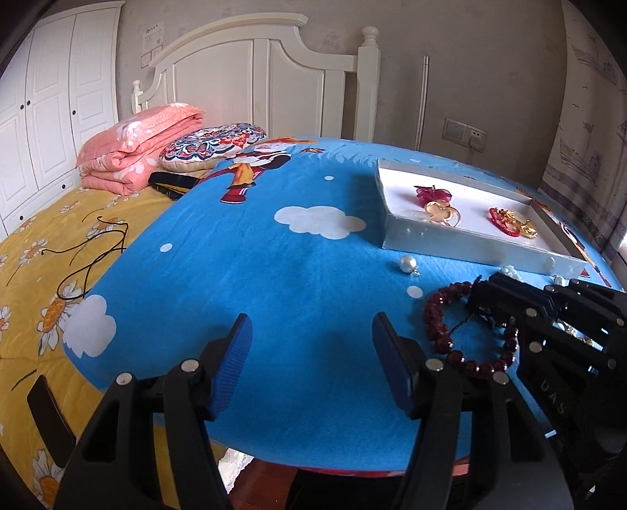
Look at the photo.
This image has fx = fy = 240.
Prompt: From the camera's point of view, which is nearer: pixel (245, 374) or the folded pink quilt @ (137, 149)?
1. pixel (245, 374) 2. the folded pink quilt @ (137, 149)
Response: 1. pixel (245, 374)

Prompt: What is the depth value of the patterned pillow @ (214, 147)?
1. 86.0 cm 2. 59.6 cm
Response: 2. 59.6 cm

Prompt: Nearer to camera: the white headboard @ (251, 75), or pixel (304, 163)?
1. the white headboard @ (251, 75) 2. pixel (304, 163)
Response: 2. pixel (304, 163)

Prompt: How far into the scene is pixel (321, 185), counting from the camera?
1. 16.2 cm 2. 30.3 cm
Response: 2. 30.3 cm

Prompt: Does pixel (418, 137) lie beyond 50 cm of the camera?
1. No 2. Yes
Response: 2. Yes

